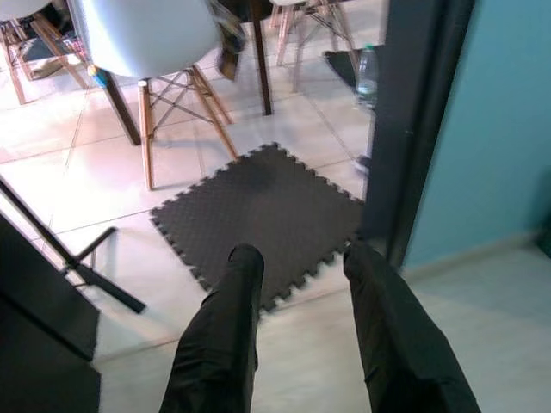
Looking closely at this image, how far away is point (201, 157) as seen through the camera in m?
1.37

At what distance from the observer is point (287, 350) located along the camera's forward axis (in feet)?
2.69

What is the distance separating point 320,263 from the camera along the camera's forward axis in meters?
0.98

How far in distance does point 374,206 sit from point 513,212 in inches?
12.18

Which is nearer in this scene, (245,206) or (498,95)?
(498,95)

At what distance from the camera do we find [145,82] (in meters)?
1.10

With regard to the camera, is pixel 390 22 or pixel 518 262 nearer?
pixel 390 22

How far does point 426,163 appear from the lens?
63.9cm

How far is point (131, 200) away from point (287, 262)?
24.63 inches

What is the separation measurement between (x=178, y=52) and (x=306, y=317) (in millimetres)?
783

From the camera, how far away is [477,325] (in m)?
0.82

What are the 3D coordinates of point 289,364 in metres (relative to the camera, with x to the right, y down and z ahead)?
(0.026, 0.364, 0.798)

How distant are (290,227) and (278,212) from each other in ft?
0.24

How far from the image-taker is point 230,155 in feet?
4.49

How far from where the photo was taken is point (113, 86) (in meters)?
1.24

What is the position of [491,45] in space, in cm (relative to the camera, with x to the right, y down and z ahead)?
(28.6, -21.5, 46.8)

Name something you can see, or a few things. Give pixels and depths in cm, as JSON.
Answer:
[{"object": "dark foam mat", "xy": [258, 211], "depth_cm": 112.5}]

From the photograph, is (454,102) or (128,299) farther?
(128,299)
